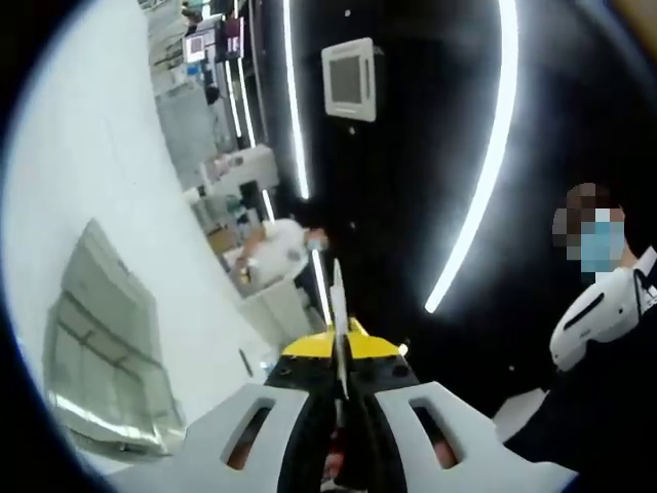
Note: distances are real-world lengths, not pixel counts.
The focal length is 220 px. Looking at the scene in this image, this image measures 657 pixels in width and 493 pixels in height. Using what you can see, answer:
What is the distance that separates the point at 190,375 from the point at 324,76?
327.8cm

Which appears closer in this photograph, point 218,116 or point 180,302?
point 180,302

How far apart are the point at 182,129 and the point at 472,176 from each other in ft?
7.425

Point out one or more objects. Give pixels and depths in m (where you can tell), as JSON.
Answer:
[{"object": "square air vent", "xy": [349, 80], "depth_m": 2.129}, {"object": "divider", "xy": [336, 308]}, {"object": "white wall", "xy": [92, 205]}, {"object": "masked person", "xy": [603, 244]}]

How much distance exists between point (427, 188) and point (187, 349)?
2.445 m

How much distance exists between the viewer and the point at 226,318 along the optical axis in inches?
30.50

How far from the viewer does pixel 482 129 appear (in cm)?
140.2

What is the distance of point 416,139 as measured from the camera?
2.069 metres

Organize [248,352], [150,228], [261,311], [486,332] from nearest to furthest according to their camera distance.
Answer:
[150,228]
[248,352]
[261,311]
[486,332]

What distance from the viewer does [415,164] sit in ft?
7.352

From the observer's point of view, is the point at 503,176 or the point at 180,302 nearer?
the point at 180,302

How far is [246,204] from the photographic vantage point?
3874 mm

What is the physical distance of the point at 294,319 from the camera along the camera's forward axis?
1.547m

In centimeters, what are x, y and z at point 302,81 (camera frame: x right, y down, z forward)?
(-61.4, -271.5, 302.2)

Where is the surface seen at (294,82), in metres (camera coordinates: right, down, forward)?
(-0.769, -2.744, 3.064)

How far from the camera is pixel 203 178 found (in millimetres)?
2486

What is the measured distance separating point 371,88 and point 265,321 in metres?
2.448

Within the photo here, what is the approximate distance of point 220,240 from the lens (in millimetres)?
3641
